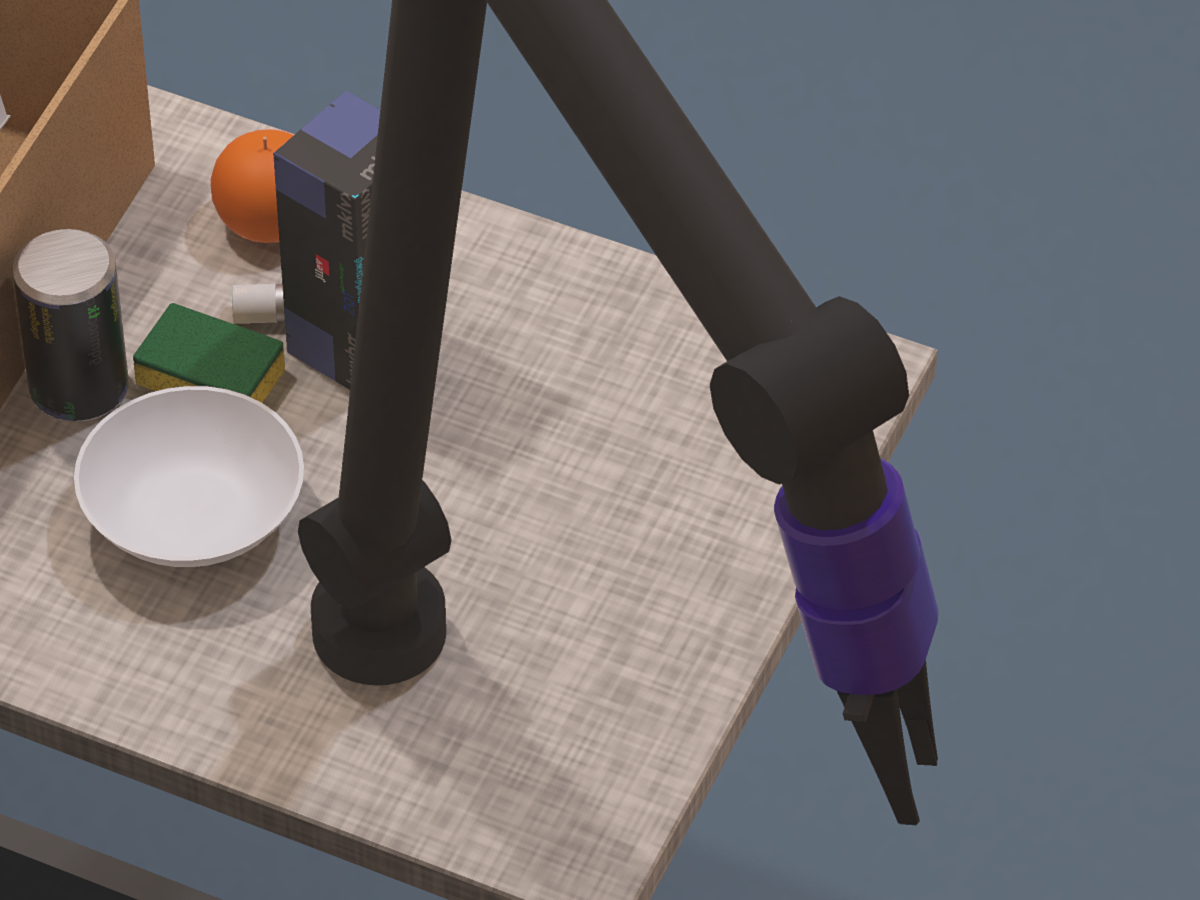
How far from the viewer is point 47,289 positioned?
285.8 centimetres

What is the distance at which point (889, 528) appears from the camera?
216.5cm

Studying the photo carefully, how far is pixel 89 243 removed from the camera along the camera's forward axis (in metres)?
2.884

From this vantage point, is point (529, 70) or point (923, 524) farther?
point (529, 70)

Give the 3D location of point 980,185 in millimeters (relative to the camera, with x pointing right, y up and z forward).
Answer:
(349, 242, 4105)

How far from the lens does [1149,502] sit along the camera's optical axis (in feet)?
12.659

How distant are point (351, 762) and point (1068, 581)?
1.175 meters

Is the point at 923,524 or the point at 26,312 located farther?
the point at 923,524

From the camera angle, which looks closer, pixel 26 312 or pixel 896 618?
pixel 896 618

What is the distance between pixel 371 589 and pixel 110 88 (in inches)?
17.72

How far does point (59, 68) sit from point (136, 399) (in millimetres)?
281

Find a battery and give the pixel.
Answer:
[257,303]

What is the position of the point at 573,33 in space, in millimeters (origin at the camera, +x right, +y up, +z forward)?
(-13, 202, 2175)

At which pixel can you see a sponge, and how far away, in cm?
[207, 355], 294.8 cm

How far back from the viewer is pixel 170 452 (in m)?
2.916

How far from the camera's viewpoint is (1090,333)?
3986mm

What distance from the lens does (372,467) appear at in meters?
2.650

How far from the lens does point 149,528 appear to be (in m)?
2.882

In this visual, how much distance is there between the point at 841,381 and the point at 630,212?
143 mm
